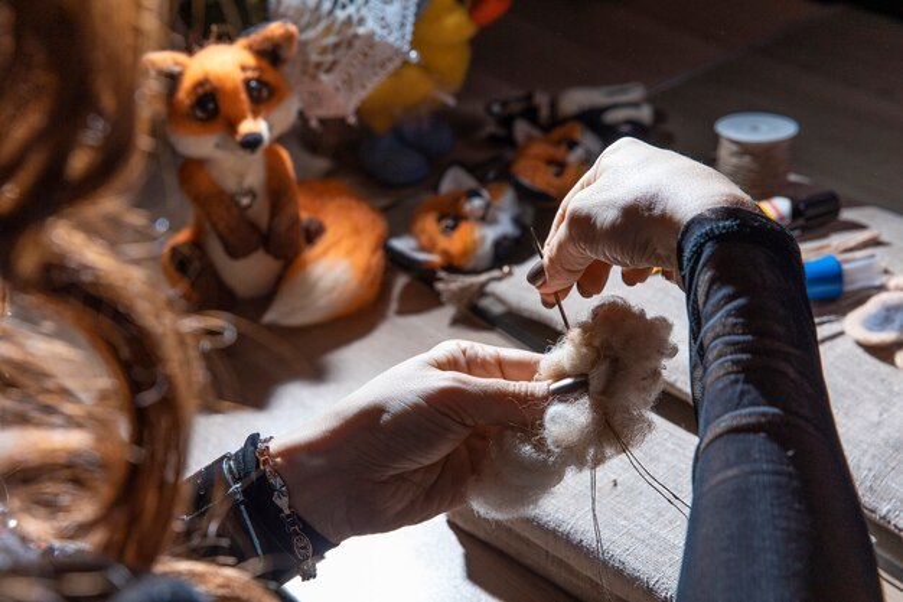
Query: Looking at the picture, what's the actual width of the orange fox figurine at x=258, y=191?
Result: Roughly 5.5 inches
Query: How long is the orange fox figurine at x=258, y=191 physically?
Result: Roughly 8.8 inches
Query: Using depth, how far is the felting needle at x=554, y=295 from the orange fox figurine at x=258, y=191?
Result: Roughly 15.1 inches
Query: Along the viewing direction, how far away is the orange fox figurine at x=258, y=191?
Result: Roughly 46.8 inches
